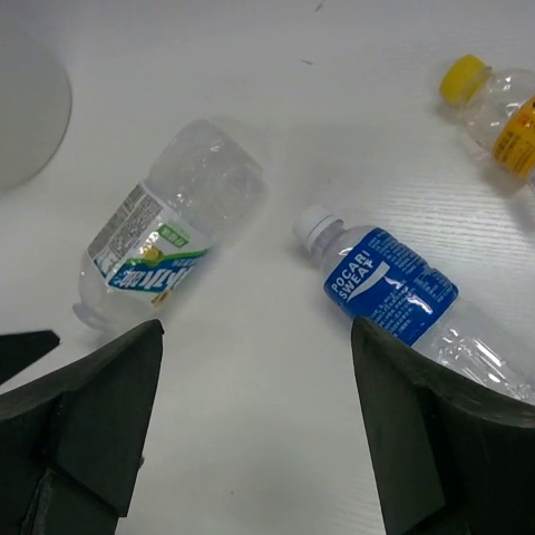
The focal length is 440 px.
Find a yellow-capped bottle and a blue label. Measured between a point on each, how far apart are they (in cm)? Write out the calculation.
Yellow-capped bottle: at (533, 127), depth ≈ 26.7 cm
Blue label: at (382, 283), depth ≈ 27.4 cm
Offset across the image ≈ 13.2 cm
Depth offset = 27.4 - 26.7 = 0.7 cm
Distance = sqrt(offset across the image^2 + depth offset^2) = sqrt(13.2^2 + 0.7^2) = 13.2 cm
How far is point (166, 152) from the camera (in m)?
0.395
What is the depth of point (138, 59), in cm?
41.9
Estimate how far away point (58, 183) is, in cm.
42.3
